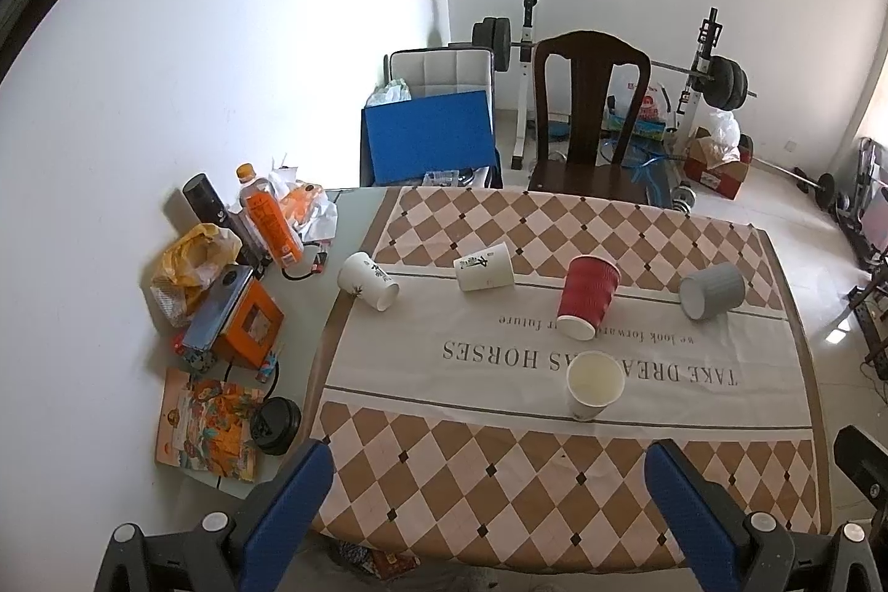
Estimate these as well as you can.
Sweeping sideways from the photo's centre, which direction gets you to the red ribbed cup located at (586,295) before you hit the edge, right or left?
right

Suppose a robot labels objects in order along a horizontal pass, and the black lid gets an earlier label than the grey cup located at (711,289). Did it start at the left or right?
left

For a narrow frame that holds only half the photo, right or left, which half should go in so the orange bottle located at (272,220) is excluded?
right

In a selfie-style mirrored version of this photo, is the grey cup located at (711,289) on the left side?
yes

Pushing the orange bottle located at (272,220) over toward the white printed cup located at (485,276): left or right, camera view?
right

Asked which side of the black lid the red ribbed cup located at (586,295) is on, which answer would be a lie, right or left?
left

